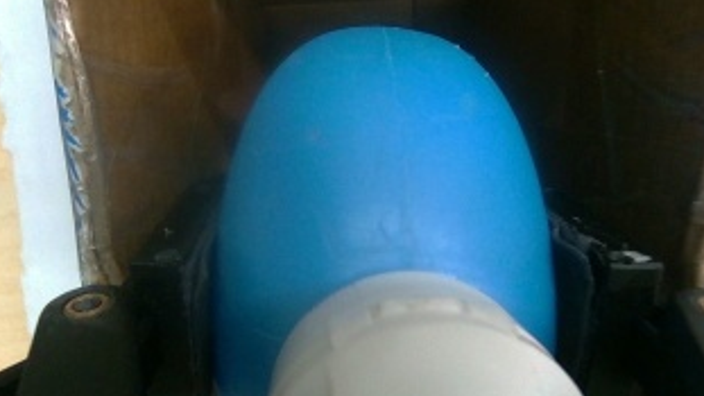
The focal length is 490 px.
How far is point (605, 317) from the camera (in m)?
0.074
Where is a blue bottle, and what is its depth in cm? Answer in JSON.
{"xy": [383, 184], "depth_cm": 7.5}
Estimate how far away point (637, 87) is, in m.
0.090
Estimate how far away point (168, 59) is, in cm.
10.5
